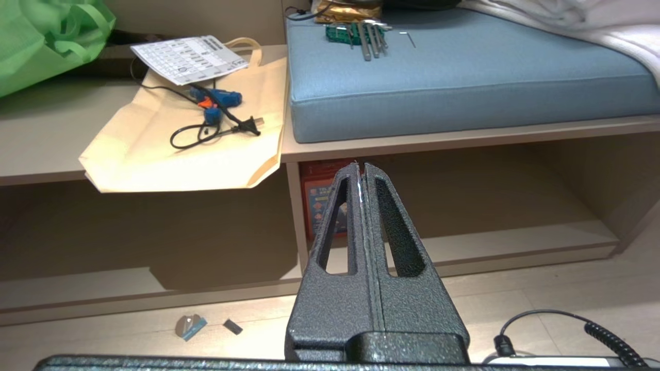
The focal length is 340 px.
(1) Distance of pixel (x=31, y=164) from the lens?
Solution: Approx. 55.8 cm.
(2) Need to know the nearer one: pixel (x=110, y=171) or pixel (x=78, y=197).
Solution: Pixel (x=110, y=171).
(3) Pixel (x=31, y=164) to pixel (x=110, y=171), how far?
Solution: Approx. 16.2 cm.
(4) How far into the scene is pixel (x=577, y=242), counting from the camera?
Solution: Approx. 85.3 cm.
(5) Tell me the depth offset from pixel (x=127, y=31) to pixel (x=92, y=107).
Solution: Approx. -19.3 cm.
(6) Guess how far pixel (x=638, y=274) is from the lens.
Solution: Approx. 87.2 cm.
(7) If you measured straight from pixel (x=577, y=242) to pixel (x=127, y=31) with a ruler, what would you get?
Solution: Approx. 129.3 cm.
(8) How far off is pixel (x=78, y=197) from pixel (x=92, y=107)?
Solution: Approx. 44.8 cm.
